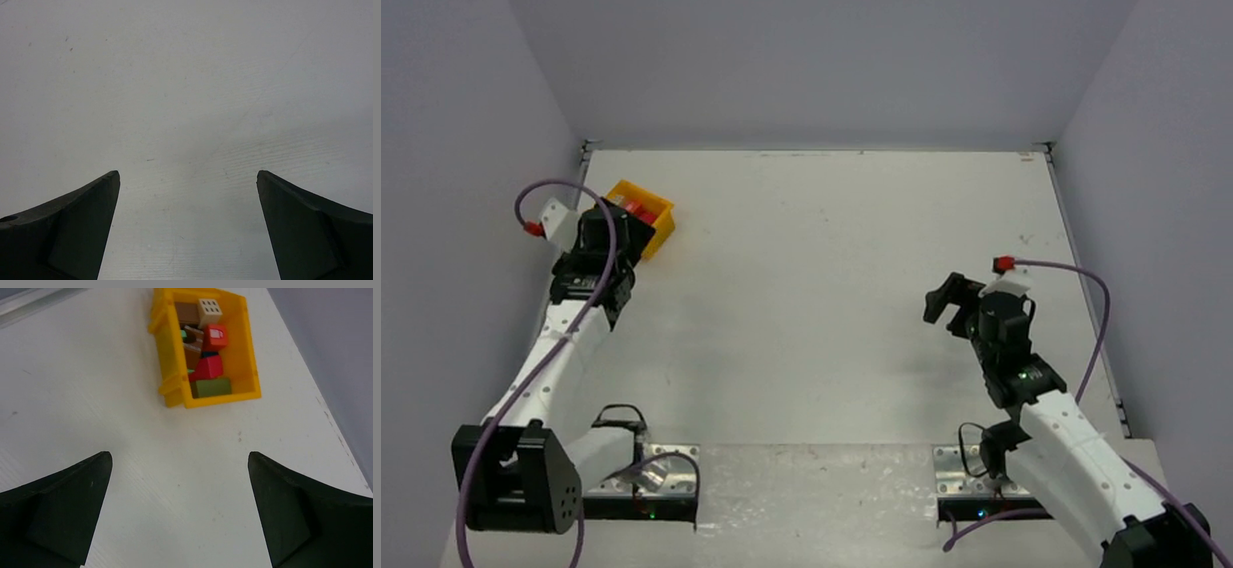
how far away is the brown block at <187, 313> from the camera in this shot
Relative to the camera, the brown block at <187, 313> sits at a depth of 310mm.
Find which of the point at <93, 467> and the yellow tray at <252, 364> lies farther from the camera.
Of the point at <93, 467> and the yellow tray at <252, 364>, the camera is farther from the yellow tray at <252, 364>.
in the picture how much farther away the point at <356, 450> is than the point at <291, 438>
Subtracting the depth of the point at <291, 438> from that of the point at <356, 450> gives 109mm.
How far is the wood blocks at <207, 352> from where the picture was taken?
The wood blocks at <207, 352> appears at a camera distance of 336mm.
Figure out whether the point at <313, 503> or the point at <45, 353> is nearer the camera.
Between the point at <45, 353> and the point at <313, 503>, the one closer to the camera is the point at <313, 503>.
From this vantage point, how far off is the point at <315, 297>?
In camera coordinates, the point at <315, 297> has a depth of 427mm.
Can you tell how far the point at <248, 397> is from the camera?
Measured from the camera, the point at <248, 397> is 302mm away.
